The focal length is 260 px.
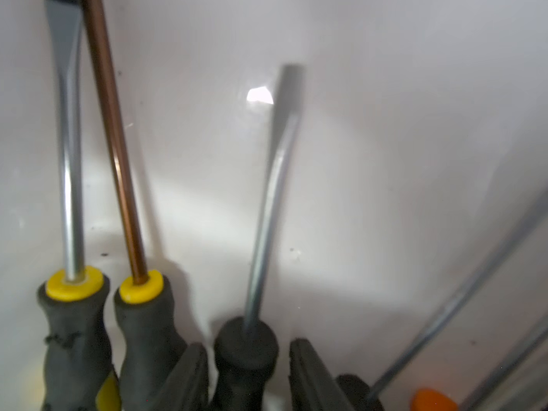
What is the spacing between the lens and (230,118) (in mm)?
68

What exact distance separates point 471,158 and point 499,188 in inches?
0.42

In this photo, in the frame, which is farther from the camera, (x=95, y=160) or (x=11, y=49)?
(x=95, y=160)

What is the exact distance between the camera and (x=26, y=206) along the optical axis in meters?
0.064

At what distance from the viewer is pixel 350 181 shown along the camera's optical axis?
0.241 ft

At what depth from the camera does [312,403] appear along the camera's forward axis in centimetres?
7.2

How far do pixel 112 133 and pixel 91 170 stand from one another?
0.050ft

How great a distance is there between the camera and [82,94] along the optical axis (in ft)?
0.210

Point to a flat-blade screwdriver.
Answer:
(272, 173)

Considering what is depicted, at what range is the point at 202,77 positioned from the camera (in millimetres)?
65

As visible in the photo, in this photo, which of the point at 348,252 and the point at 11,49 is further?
the point at 348,252

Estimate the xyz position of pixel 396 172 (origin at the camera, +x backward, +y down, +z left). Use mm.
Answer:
(-71, -8, -31)

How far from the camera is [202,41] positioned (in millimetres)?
61

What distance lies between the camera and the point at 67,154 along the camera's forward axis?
0.063 metres

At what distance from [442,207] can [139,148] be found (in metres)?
0.085

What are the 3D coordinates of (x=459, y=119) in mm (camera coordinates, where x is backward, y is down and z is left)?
(-65, -18, -42)

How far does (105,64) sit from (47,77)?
0.60 inches
